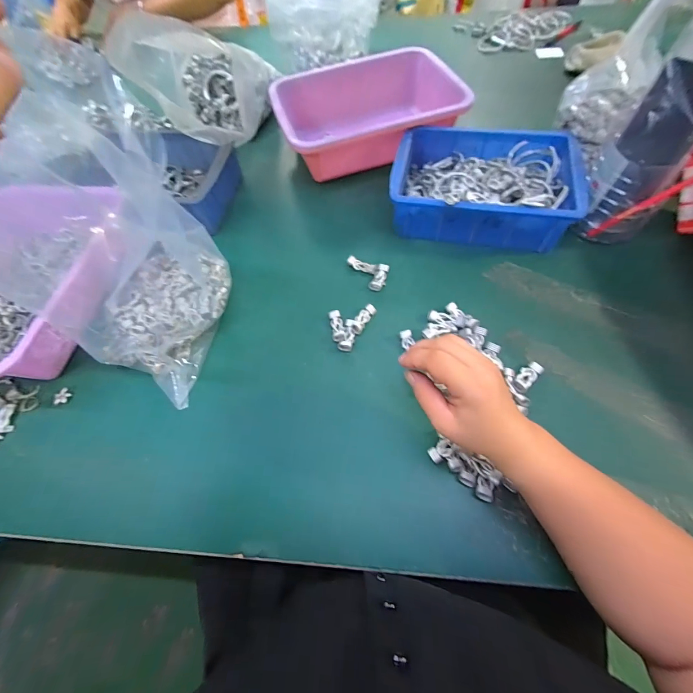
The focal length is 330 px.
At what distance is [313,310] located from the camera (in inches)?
17.19

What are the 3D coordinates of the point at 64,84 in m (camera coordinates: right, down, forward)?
(-0.657, -0.611, 0.757)

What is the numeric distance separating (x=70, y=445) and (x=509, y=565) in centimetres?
48.1

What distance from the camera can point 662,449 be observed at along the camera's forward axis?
327 millimetres

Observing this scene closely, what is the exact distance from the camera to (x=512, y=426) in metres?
0.259

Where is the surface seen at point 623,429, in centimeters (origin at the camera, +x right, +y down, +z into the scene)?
(28.8, 8.6, 33.7)

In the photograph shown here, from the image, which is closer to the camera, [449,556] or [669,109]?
[449,556]

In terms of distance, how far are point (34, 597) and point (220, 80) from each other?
1.373m

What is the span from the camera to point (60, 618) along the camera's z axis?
0.892 metres

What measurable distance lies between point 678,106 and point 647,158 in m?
0.049

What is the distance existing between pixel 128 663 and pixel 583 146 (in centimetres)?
146.0

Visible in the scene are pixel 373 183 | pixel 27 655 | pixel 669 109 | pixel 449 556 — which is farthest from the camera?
pixel 27 655

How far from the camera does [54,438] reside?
1.245 feet

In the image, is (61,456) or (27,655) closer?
(61,456)

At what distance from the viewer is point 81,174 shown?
2.024 ft

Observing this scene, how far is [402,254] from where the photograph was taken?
1.552 ft

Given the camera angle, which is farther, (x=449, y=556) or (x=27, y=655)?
(x=27, y=655)

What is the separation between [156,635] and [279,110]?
1243 mm

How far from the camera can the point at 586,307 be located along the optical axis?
0.405m

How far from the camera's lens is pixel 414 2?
1974mm

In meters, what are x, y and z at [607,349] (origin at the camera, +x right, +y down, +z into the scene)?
(0.304, 0.003, 0.379)

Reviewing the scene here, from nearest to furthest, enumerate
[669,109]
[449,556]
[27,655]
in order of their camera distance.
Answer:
[449,556], [669,109], [27,655]

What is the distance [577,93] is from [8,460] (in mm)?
860
